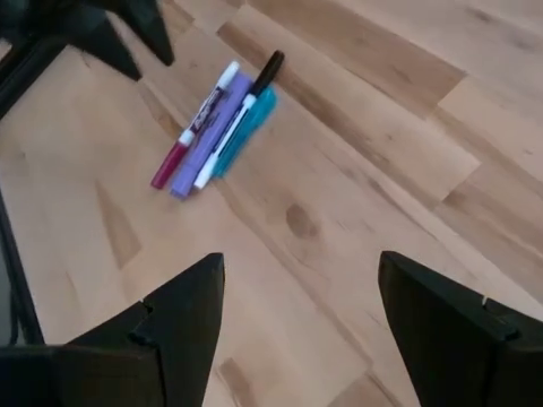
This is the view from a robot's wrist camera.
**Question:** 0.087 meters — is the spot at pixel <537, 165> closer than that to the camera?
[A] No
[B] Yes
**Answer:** A

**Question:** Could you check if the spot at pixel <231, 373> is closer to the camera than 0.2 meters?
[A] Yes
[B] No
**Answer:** B

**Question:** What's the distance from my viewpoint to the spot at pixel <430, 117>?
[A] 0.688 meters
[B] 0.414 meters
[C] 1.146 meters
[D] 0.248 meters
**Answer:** D

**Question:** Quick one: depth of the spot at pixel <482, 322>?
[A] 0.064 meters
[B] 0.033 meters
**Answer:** A

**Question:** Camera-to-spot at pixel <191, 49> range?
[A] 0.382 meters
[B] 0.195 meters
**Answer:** A

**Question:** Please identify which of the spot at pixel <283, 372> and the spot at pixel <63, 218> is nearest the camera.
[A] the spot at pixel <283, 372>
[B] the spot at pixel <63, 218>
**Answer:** A

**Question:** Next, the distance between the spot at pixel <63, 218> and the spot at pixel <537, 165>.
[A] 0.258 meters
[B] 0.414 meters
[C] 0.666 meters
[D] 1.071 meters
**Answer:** B

